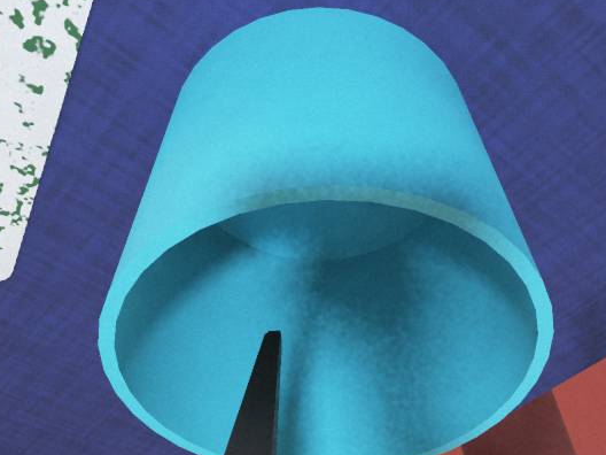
(1) The spot at pixel (155, 274): how far in front of the fingers, along the direction the hand points? In cm, please.
Solution: ~3.6 centimeters.
(2) Distance the end effector must still advance to draw even with the spot at pixel (285, 210)? In cm, please.
Solution: ~7.9 centimeters.
(3) What's the sideways correction so the jaws line up with the mug? In cm, please.
Solution: Left 3.5 centimeters.
(4) how far left-right is the spot at pixel (155, 274) relative to the hand
In cm, please.
Solution: Left 7.9 centimeters.
(5) Figure out whether the spot at pixel (285, 210) lies left or right of the hand.
Solution: Left.
(6) Estimate the camera's range to the mug. In cm, please.
Solution: ~20.0 centimeters.
